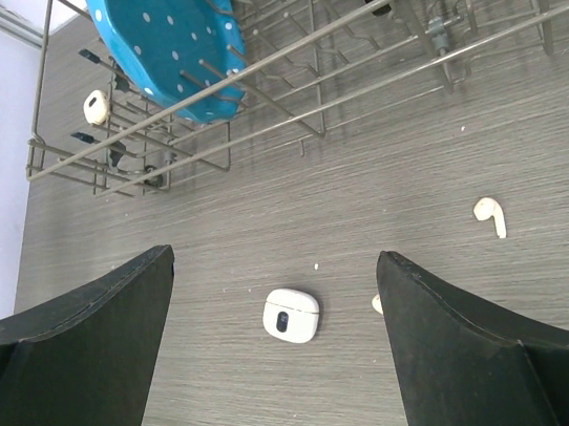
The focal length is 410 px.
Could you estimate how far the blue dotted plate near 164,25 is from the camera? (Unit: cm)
33.6 centimeters

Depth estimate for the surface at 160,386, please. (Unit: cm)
46.2 centimeters

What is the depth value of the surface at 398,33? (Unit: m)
0.378 meters

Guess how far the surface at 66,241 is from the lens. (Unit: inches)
24.8 inches

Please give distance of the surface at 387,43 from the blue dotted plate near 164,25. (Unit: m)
0.201 meters

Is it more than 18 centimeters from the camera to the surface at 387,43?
yes

